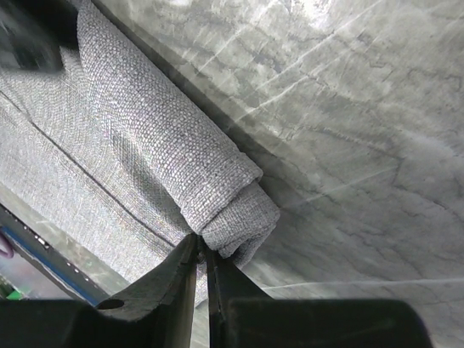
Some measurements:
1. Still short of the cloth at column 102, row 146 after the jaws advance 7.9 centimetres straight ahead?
No.
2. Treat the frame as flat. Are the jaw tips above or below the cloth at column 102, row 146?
The jaw tips appear below the cloth at column 102, row 146 in the frame.
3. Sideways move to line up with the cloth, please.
The lateral offset of the cloth from the gripper fingertips is 4.8 centimetres to the left.
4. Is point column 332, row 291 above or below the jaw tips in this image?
In the image, point column 332, row 291 is below the jaw tips.
